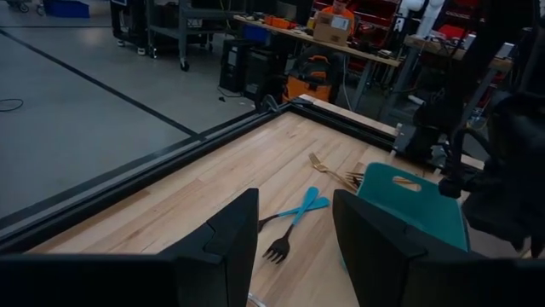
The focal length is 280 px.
Operator: how far do the fingers have to go forward to get to the teal tray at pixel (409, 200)
Use meters. Use a full sentence.
Robot: Only counting the approach direction, the teal tray is forward of the fingertip plane by 0.325 meters.
Operator: Side offset from my fingertips to the teal tray (meters)? Use a full sentence.
Robot: I need to move sideways to line up with the teal tray, and the move is 0.223 meters right.
